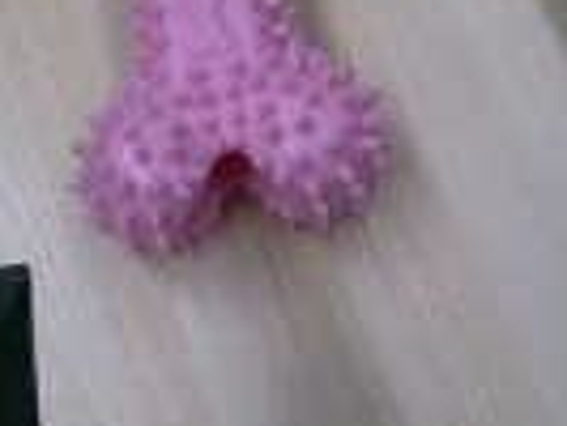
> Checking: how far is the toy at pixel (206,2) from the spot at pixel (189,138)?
around 28mm
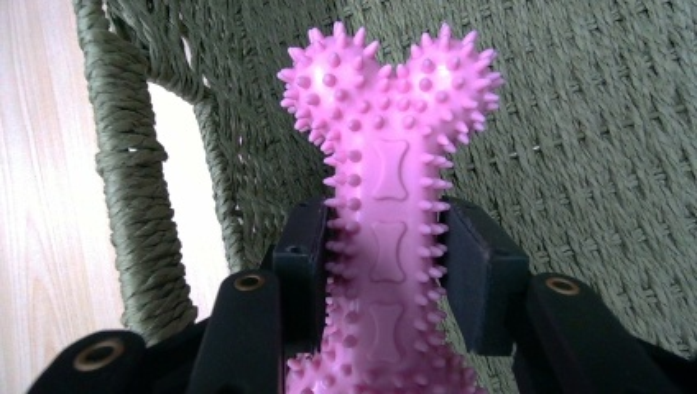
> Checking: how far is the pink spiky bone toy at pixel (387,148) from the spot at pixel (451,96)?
around 17mm
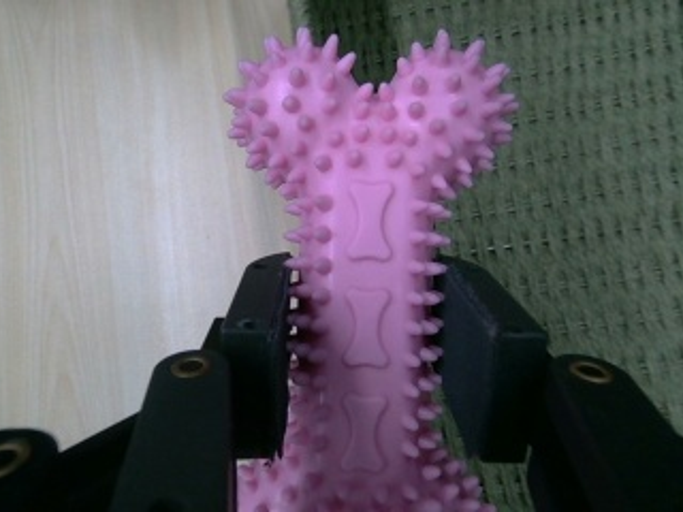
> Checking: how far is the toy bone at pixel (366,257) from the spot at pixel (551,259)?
around 227mm
